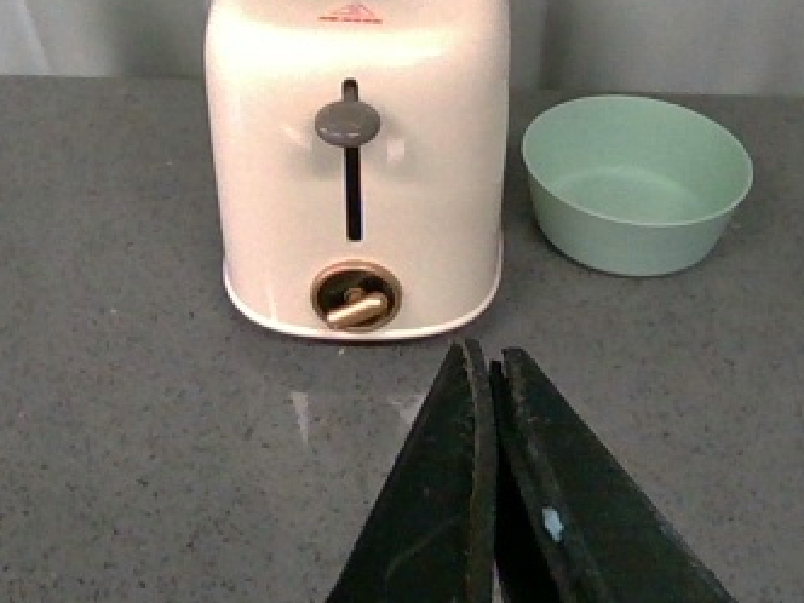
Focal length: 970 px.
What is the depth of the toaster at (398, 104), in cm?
39.7
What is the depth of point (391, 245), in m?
0.407
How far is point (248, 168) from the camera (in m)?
0.400
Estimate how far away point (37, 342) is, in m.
0.462
